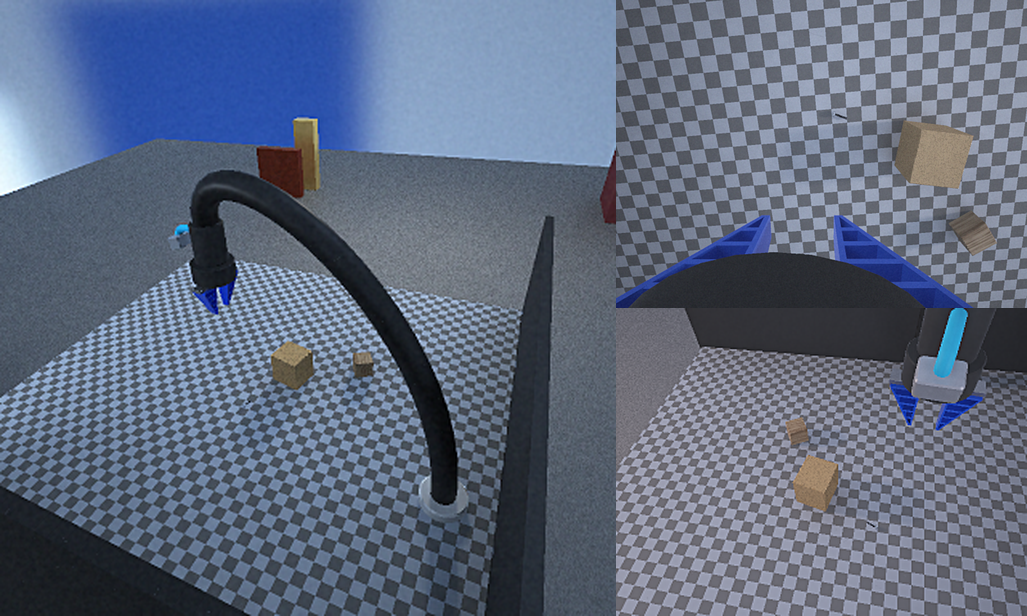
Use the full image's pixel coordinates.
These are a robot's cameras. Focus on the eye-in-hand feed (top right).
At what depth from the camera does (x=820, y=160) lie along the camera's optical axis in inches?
17.37

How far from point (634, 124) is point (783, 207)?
275 mm

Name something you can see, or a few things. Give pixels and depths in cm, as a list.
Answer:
- block [972, 233]: 43.0 cm
- bolt [838, 115]: 41.4 cm
- box [933, 154]: 35.6 cm

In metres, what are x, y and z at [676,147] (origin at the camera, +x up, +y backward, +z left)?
(0.011, -0.434, 0.238)

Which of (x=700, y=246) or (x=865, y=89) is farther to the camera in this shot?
(x=700, y=246)

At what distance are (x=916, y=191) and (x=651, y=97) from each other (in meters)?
0.459

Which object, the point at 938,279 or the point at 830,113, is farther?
the point at 938,279

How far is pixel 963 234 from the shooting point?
0.433 meters

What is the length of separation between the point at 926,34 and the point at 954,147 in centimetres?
17.3

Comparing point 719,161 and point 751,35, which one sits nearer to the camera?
point 751,35

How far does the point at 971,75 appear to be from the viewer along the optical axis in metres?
0.404

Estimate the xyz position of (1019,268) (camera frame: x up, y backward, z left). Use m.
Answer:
(-0.218, -0.502, -0.376)

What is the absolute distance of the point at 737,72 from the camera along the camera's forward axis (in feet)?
1.319

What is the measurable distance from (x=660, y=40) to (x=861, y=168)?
14.37 inches

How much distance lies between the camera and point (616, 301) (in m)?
0.071

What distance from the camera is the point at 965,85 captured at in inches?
16.06

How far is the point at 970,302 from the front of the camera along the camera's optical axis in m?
0.524

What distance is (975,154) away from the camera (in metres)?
0.439
